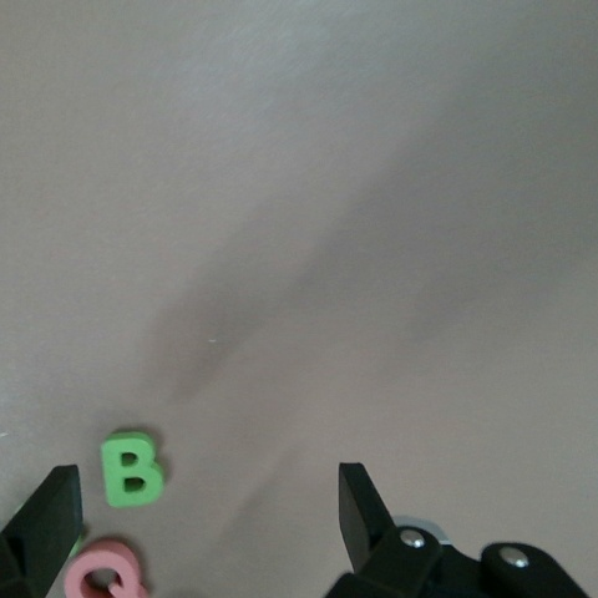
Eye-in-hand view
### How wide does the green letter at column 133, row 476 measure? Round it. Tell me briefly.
1 inch or so.

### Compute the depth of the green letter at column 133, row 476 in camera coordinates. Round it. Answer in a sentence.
I'd say 8 inches.

